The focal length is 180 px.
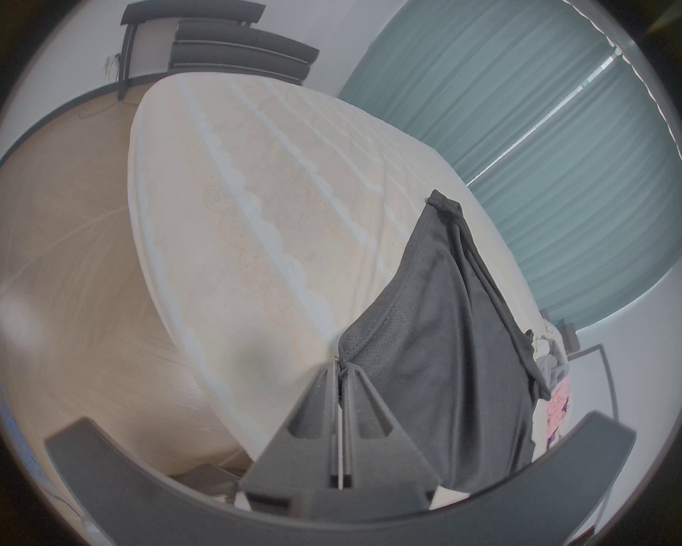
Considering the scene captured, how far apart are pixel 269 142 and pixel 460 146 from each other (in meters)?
1.661

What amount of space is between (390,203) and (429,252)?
3.05 inches

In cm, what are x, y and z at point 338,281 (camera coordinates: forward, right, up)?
(12.9, -0.1, -0.6)

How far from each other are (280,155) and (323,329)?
0.542 ft

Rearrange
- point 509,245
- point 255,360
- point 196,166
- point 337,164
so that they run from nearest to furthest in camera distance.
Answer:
point 255,360 → point 196,166 → point 337,164 → point 509,245

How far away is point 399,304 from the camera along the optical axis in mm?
143

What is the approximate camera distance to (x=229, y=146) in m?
0.131

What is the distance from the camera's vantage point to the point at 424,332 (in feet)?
0.478

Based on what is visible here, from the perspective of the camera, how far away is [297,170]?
0.521ft

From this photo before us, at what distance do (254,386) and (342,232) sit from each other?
126 millimetres

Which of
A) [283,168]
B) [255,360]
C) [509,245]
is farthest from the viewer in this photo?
[509,245]

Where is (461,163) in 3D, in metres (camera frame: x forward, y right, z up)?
(1.169, 0.972, 0.879)

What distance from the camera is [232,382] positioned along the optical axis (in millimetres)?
76

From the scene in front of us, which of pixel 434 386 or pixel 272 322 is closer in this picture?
pixel 272 322

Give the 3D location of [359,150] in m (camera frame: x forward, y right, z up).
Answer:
(0.259, 0.030, 0.196)

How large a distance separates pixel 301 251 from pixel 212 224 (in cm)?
6.1

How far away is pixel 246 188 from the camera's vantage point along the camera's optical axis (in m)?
0.123

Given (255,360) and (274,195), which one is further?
(274,195)

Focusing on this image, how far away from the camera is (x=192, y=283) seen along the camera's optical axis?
0.280 ft

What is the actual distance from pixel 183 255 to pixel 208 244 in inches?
0.64

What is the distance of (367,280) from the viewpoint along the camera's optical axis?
0.467ft

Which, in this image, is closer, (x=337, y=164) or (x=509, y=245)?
(x=337, y=164)

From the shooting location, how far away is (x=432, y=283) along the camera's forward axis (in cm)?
18.1
